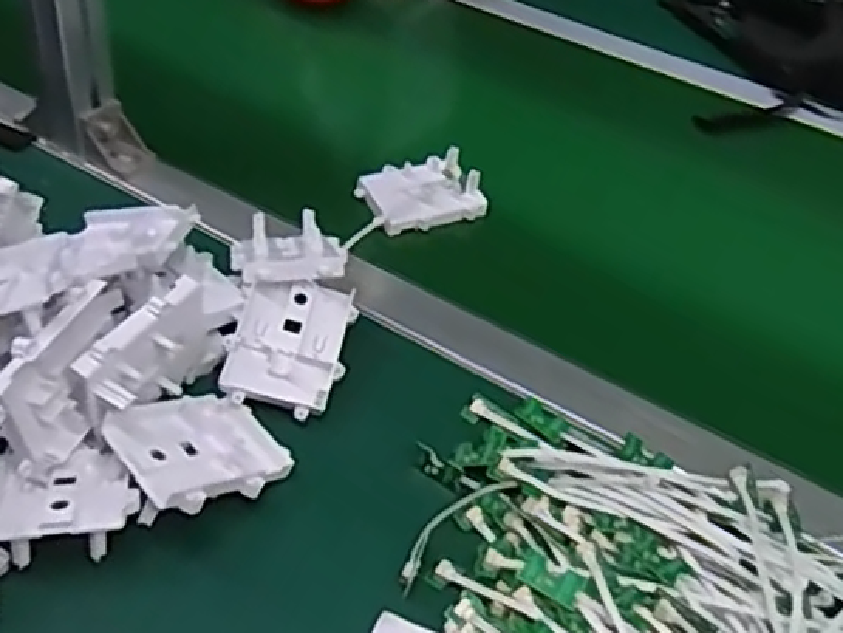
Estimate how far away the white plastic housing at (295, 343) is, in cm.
53.7
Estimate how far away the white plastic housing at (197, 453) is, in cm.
47.1
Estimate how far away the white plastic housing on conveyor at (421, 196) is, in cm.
68.5
